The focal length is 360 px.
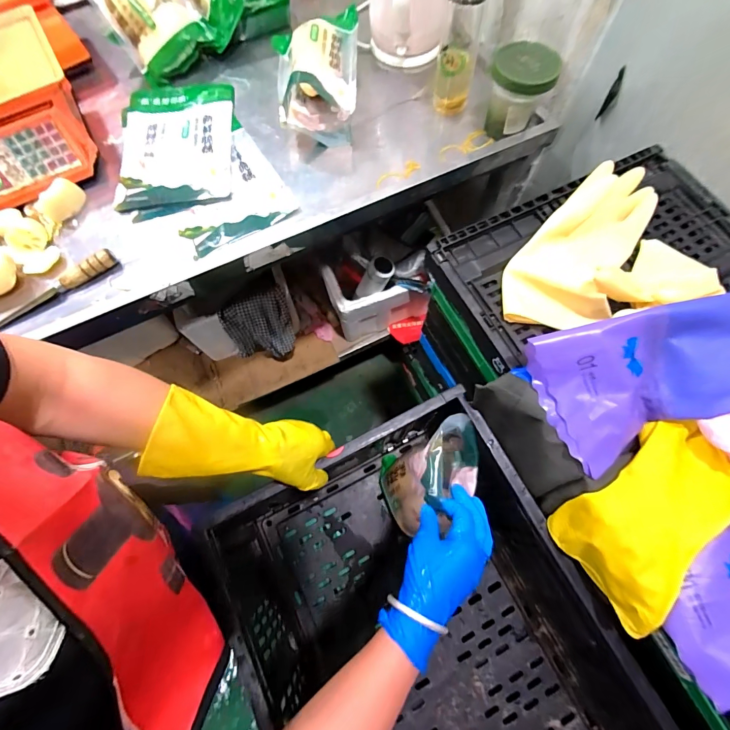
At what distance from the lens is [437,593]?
0.354 meters

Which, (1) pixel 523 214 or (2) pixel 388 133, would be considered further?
(2) pixel 388 133

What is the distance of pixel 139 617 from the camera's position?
21.3 cm

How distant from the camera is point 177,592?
0.818ft

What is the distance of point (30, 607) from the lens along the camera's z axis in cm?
17.3

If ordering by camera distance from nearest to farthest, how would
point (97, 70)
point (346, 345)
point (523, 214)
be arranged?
point (523, 214) → point (97, 70) → point (346, 345)

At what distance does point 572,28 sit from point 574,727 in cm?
106.2

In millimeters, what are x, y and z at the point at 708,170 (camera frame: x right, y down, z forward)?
(467, -263, 491)

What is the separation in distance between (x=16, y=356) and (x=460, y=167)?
632 mm

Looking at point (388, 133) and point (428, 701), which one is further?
point (388, 133)

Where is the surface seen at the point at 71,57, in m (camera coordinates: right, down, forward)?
(-0.574, -0.601, 0.707)

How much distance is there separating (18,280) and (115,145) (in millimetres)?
303

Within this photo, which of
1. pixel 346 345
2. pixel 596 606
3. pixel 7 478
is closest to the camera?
pixel 7 478

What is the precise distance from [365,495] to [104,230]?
24.90 inches

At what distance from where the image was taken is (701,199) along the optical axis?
1.638 ft

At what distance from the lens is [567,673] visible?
55.4cm

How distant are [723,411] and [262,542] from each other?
2.121ft

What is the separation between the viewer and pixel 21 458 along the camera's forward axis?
0.208 metres

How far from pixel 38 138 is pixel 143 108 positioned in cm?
19.8

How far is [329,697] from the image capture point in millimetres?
316

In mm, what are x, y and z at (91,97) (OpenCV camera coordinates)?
(-543, -531, 718)

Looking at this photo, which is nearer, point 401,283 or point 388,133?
point 388,133

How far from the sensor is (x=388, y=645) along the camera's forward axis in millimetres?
333
